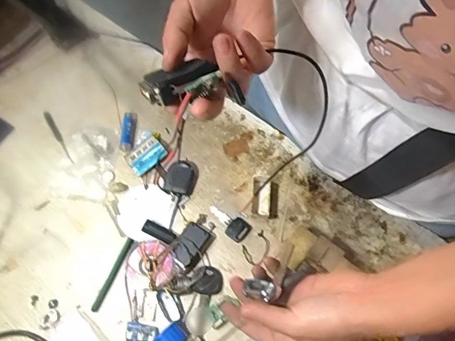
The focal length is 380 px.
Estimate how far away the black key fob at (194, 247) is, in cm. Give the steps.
Opposite edges: (204, 227), (176, 267)
Actual size ≈ 5.3 cm
Size in the image = sqrt((204 - 176)^2 + (267 - 227)^2) = 49 px
Distance = focal length * actual size / size in the image = 380 * 5.3 / 49 = 41.1 cm
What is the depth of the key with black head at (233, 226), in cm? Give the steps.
Opposite edges: (210, 206), (246, 236)
Actual size ≈ 5.3 cm
Size in the image = sqrt((246 - 210)^2 + (236 - 206)^2) = 47 px
Distance = focal length * actual size / size in the image = 380 * 5.3 / 47 = 42.9 cm
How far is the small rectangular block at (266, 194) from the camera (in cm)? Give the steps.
Opposite edges: (265, 176), (263, 217)
Actual size ≈ 4.7 cm
Size in the image = sqrt((265 - 263)^2 + (217 - 176)^2) = 41 px
Distance = focal length * actual size / size in the image = 380 * 4.7 / 41 = 43.6 cm
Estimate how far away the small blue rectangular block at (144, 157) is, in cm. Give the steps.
Opposite edges: (132, 170), (164, 142)
Actual size ≈ 5.1 cm
Size in the image = sqrt((164 - 132)^2 + (170 - 142)^2) = 43 px
Distance = focal length * actual size / size in the image = 380 * 5.1 / 43 = 45.1 cm
